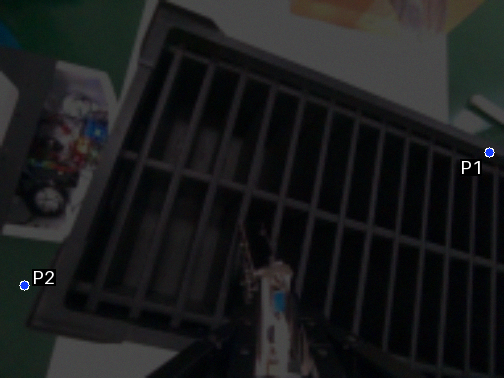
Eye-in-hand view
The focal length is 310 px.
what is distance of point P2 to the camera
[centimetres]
Point P2 sits about 104.1 cm away.
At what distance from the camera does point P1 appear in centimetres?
I'd say 32.6 cm.
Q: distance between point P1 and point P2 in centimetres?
The distance is about 131.0 cm.
